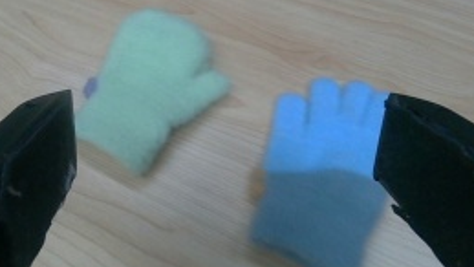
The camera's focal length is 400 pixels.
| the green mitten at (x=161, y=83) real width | 0.070 m |
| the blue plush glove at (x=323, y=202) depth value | 0.210 m |
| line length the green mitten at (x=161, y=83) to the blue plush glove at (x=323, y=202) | 0.116 m |
